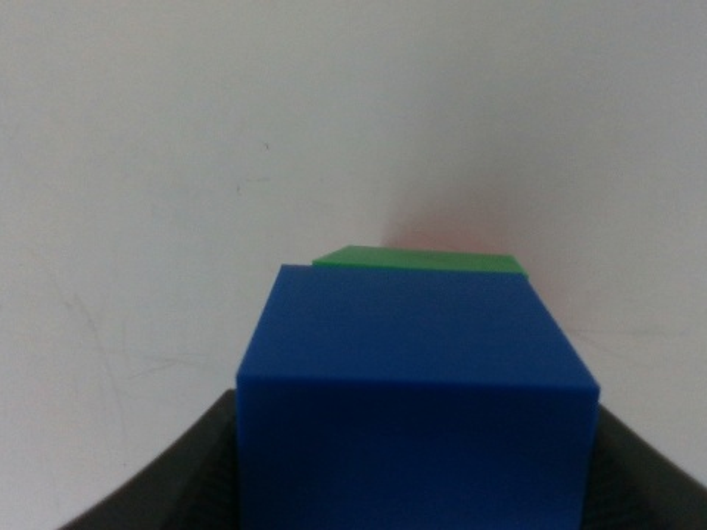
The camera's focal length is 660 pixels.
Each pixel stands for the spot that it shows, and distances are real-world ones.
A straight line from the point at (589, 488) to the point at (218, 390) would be 18.4 cm long.
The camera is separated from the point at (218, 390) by 26.1 cm.
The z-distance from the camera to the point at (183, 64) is 25.4 cm.
